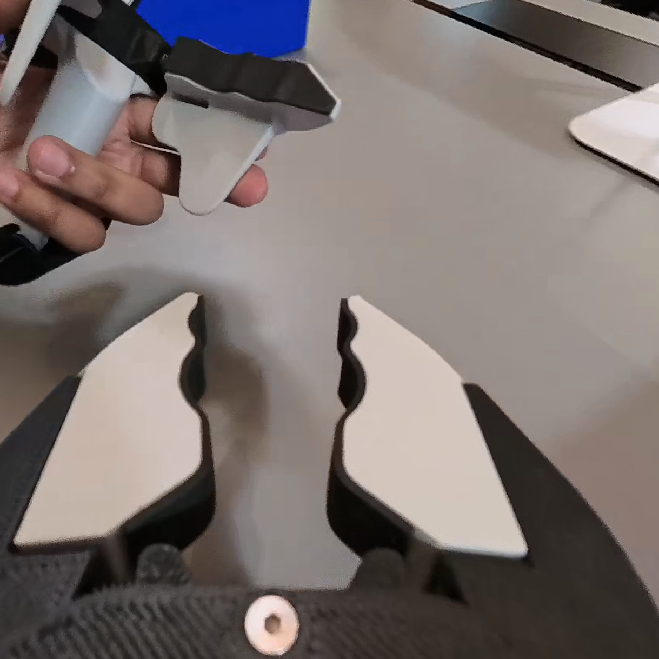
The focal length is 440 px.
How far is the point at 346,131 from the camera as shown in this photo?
36.4 centimetres

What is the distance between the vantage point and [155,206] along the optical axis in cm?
17.4

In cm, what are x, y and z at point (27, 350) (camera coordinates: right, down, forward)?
(-16.1, 1.0, 21.2)

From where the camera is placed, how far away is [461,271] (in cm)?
27.0

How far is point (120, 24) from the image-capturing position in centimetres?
16.4

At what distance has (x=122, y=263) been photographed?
255 mm

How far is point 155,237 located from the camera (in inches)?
10.67

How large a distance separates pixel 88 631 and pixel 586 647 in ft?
0.194

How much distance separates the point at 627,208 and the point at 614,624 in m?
0.323

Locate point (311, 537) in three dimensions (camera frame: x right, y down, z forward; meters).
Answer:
(-0.008, 0.081, 0.172)

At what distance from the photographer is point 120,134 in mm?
185

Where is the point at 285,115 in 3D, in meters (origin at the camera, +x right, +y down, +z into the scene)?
(-0.017, -0.076, 0.152)

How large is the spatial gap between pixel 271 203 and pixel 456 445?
251 millimetres

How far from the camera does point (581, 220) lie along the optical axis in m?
0.306

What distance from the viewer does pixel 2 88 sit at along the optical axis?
102mm
